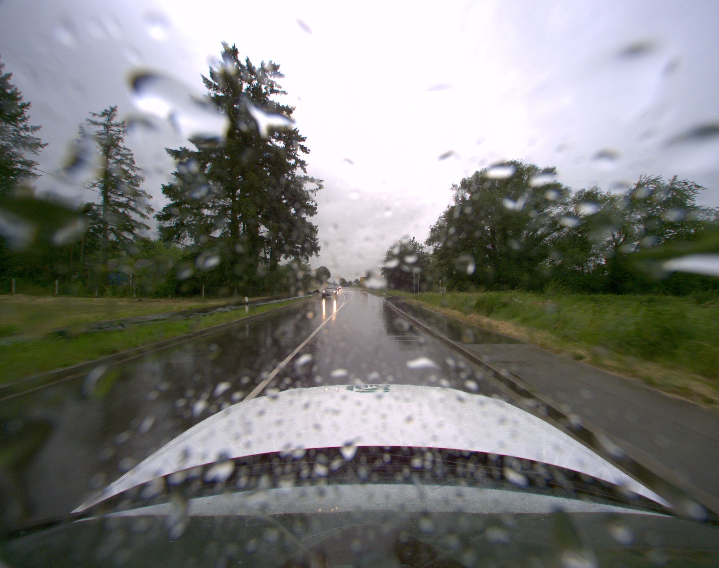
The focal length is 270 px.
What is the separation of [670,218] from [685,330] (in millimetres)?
41273

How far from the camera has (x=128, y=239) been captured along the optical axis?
34.3m

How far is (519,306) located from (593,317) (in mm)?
3227

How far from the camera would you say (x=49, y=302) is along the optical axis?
1876 cm

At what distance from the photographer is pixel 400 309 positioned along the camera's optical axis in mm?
16465

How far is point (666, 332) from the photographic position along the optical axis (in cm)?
463

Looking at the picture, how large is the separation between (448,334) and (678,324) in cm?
437

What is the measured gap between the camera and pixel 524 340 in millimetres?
6834

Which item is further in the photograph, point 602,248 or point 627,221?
point 602,248

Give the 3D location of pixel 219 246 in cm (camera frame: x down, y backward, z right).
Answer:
(-289, -2201, -1189)

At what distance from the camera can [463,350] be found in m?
5.94

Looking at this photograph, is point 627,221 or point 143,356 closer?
point 143,356

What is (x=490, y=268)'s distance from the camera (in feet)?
135

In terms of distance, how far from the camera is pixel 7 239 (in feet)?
81.8

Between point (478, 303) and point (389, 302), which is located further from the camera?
point (389, 302)

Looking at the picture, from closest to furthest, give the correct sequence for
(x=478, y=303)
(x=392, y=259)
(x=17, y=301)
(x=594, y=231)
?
(x=478, y=303) < (x=17, y=301) < (x=594, y=231) < (x=392, y=259)

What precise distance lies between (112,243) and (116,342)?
36.4 meters

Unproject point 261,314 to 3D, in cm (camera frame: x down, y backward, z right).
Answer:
(164, -1385, -532)

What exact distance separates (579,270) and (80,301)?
187 feet

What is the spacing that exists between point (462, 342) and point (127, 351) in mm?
7638

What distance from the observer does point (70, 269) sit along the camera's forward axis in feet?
83.2

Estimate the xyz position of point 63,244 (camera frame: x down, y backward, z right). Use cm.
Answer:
(-341, -2451, -2746)

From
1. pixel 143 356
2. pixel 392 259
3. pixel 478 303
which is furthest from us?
pixel 392 259
